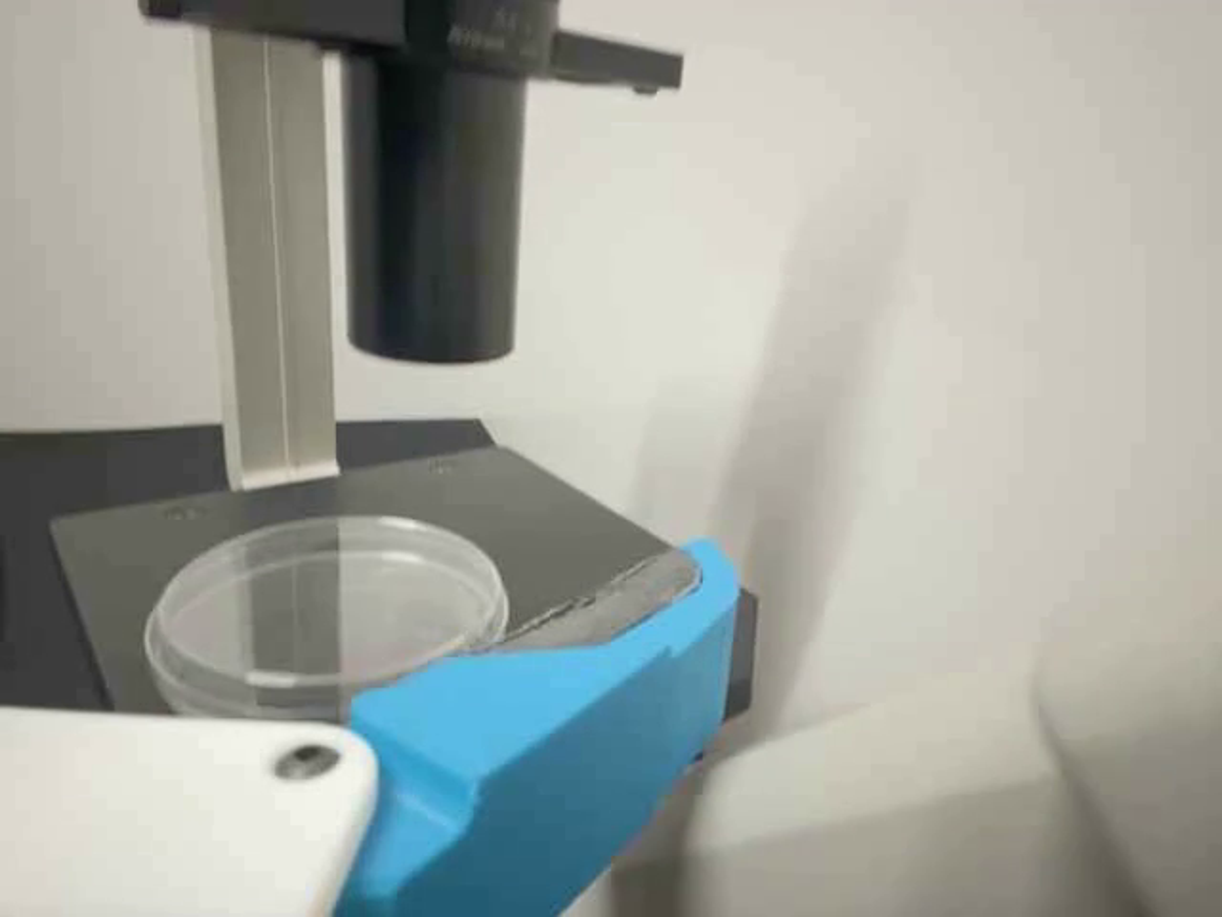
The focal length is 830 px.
Input: Hey, how wide's the dark objective tube? Measure in centimetres. Number only.
Output: 4.1
Input: How long is the dark objective tube at its longest point? Measure in centimetres. Number only.
Output: 6.6
